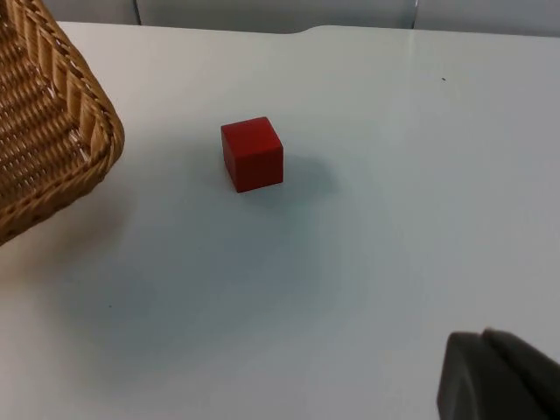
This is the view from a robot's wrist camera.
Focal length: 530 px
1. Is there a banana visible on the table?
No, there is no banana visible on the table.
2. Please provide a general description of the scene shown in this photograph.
The photograph shows a pale, smooth tabletop with a red cube resting on it. Part of a brown woven basket is visible at the left edge, and a dark object, likely part of the gripper, appears in the lower right corner.
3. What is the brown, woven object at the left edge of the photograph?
It is a wicker basket.
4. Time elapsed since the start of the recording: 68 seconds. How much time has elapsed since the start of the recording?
68 seconds.
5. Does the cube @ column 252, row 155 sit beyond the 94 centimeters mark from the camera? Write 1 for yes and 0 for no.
0
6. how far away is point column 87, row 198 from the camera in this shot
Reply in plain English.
Point column 87, row 198 sits 53.3 centimeters from the camera.
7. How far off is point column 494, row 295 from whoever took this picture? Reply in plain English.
Point column 494, row 295 lies at roughly 45.2 centimeters from the camera.
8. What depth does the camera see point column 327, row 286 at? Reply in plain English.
The z-distance from the camera to point column 327, row 286 is 46.0 centimeters.
